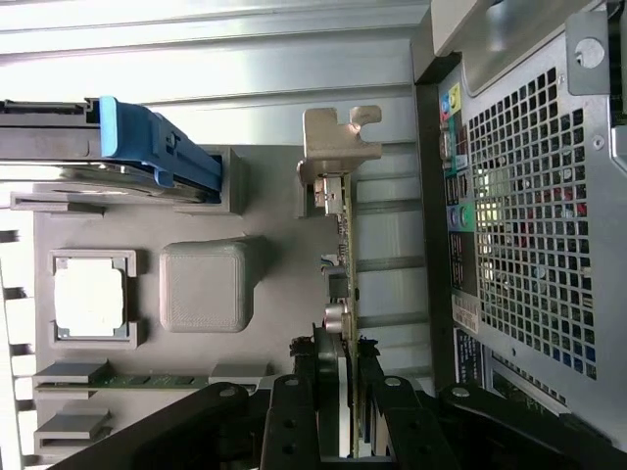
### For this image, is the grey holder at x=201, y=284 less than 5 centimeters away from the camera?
no

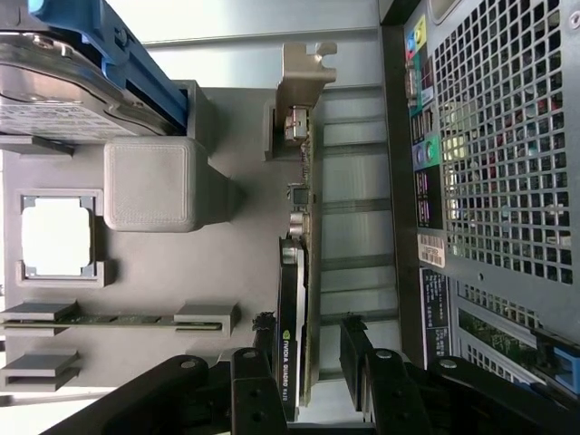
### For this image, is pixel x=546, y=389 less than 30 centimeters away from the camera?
yes

